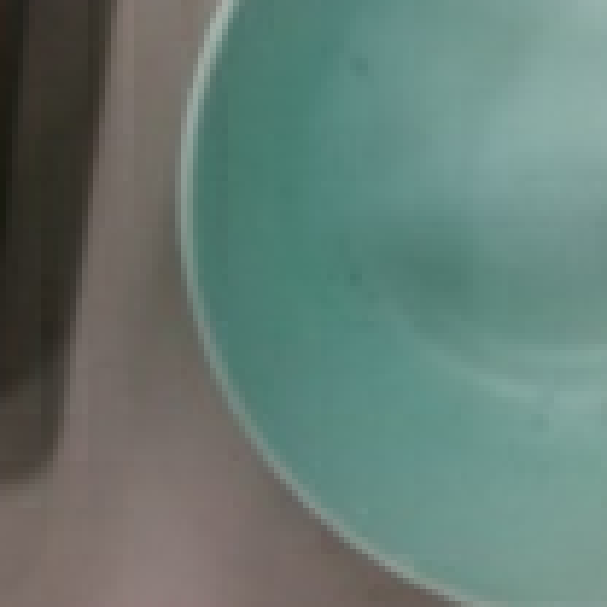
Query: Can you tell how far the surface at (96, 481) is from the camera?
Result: 196 mm
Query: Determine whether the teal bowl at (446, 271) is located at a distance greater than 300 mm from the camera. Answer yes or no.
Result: No
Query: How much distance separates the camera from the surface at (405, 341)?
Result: 169 mm
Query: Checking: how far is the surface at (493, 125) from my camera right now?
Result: 167 mm
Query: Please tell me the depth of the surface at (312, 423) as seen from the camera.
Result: 146 mm
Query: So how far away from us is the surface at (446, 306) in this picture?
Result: 170 mm
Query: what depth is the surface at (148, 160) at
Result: 177 mm
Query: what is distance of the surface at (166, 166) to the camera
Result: 177 mm
